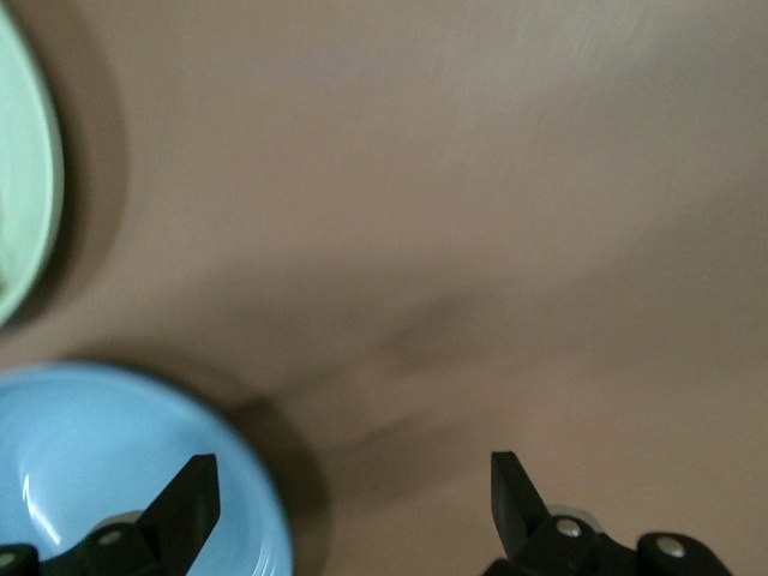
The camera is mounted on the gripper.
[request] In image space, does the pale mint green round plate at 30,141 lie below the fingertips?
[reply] No.
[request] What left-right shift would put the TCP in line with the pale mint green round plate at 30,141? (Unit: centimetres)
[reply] 14.7 to the left
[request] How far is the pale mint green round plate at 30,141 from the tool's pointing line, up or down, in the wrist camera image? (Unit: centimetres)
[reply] 12.0 up
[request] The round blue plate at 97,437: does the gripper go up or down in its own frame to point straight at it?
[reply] down
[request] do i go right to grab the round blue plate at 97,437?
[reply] No.
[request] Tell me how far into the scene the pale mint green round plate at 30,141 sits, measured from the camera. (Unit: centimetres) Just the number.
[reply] 20.4
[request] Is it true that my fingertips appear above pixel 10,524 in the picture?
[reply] Yes.
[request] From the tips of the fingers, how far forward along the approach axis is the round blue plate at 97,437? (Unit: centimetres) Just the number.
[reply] 8.1
